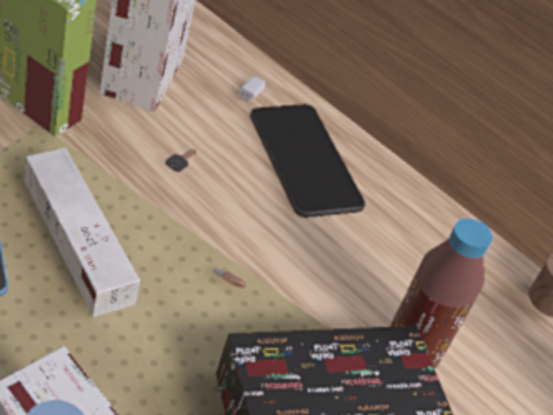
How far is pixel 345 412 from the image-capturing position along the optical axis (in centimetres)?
81.4

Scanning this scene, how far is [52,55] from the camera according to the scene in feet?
3.156

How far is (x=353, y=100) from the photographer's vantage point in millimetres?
2242

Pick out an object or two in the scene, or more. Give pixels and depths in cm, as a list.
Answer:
- box (44, 42): 95.9 cm
- phone (307, 160): 107.5 cm

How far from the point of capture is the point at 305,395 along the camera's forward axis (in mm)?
816

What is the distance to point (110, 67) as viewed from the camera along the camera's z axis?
3.473ft

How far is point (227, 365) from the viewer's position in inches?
33.25

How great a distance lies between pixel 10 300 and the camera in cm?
88.0

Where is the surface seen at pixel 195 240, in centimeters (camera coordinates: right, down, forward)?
(-7.6, 3.2, 97.7)

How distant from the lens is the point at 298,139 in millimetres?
1095
